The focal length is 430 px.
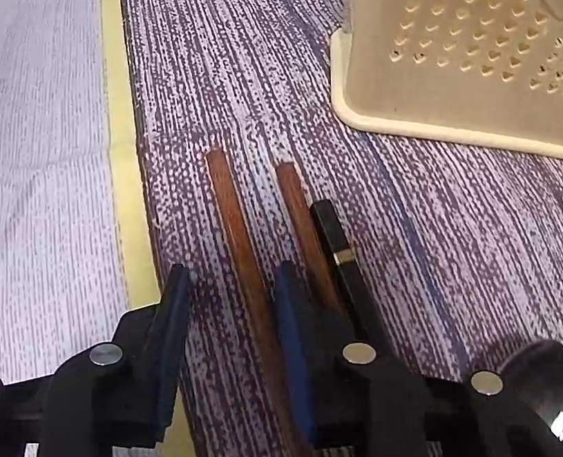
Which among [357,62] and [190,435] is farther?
[357,62]

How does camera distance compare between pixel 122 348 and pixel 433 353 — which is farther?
pixel 433 353

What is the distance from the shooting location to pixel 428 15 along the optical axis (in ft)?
0.369

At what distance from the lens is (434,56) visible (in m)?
0.128

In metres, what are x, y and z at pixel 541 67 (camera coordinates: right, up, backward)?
(0.097, 0.053, -0.125)

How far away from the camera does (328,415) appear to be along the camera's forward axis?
67mm

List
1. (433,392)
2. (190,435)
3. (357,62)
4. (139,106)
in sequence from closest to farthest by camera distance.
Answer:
(433,392), (190,435), (357,62), (139,106)

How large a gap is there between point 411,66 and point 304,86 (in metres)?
0.051

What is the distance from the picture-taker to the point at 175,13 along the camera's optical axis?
18.8cm

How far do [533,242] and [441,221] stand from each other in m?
0.041

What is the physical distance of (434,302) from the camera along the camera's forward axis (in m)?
0.134

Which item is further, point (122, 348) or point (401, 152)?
point (401, 152)

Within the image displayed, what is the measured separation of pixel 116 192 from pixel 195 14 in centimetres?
10.6

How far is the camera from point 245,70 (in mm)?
173

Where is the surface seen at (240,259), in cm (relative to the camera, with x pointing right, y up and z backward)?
(-1.3, -1.0, -13.6)

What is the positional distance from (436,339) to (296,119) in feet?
0.317

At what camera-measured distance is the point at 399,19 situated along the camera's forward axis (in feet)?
0.379

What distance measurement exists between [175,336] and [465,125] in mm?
135

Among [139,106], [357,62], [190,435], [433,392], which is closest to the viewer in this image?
[433,392]

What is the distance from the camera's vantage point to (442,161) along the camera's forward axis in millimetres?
158

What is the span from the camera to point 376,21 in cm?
11.9

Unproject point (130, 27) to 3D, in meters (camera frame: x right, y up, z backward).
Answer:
(-0.073, 0.098, -0.182)

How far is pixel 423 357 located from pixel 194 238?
84 mm
